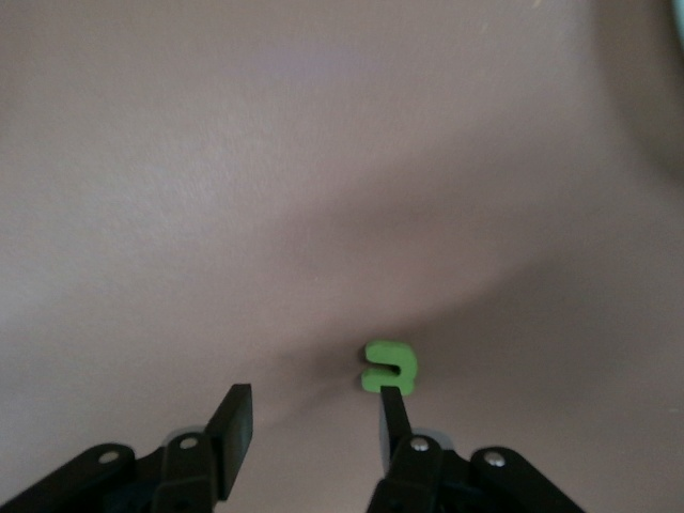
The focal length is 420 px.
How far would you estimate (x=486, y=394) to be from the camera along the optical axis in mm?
201

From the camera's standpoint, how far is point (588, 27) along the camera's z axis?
0.171 meters

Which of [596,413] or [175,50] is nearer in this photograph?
[175,50]

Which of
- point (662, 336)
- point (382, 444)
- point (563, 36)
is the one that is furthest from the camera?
point (662, 336)

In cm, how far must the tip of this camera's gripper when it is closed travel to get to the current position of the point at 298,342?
4.1

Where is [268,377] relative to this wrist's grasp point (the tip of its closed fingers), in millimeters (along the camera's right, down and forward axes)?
(-26, -1, 38)

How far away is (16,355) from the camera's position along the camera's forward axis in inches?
7.98

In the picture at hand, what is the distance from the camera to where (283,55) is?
0.177 metres

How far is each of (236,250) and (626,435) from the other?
0.211 m

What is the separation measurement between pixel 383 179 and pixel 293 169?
0.040m

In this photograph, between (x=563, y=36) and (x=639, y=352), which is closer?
(x=563, y=36)

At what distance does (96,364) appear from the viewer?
7.97 inches

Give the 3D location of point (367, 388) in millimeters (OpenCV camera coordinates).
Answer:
(11, 61, 194)

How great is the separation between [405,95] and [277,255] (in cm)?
9.1

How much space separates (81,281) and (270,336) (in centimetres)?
9.4

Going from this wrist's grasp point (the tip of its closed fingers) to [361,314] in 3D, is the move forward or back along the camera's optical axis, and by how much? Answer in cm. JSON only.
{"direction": "forward", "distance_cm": 3.1}

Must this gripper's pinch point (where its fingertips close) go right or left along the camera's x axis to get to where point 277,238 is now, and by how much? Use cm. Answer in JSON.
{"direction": "left", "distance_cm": 2.0}

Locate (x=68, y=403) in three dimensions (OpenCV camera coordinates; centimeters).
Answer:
(-13.9, 7.3, 20.6)

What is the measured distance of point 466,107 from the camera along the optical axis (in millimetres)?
179

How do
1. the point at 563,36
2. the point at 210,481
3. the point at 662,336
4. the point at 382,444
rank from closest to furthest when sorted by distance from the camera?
the point at 210,481 < the point at 382,444 < the point at 563,36 < the point at 662,336

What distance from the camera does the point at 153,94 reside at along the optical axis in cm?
18.1

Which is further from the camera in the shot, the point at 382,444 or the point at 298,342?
the point at 298,342

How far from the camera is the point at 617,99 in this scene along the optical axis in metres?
0.176

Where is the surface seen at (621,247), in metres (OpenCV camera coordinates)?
(0.126, -0.005, 0.187)

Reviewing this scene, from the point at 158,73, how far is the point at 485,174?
0.151 metres

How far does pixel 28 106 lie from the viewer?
183mm
